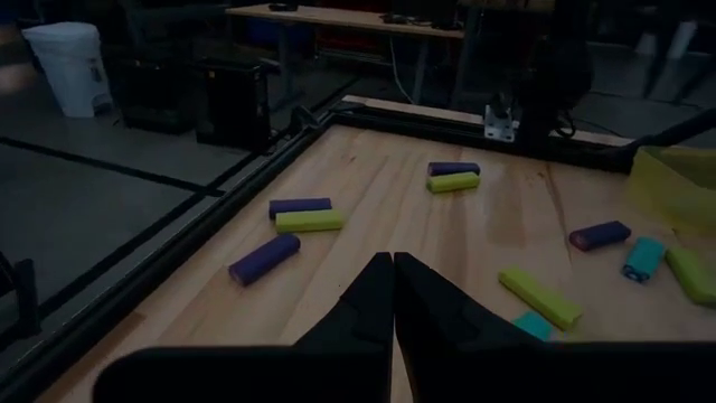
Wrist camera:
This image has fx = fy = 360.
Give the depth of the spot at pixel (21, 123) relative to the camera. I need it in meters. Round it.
About 2.6 m from the camera.
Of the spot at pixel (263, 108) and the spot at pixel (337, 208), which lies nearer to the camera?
The spot at pixel (337, 208) is closer.
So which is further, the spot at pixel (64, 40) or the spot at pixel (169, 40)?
The farther one is the spot at pixel (169, 40).
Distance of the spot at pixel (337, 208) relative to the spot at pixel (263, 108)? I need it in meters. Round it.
I get 2.2 m.
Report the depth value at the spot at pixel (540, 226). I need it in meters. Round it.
Roughly 0.5 m.
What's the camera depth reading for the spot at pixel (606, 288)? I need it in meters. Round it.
Around 0.4 m.
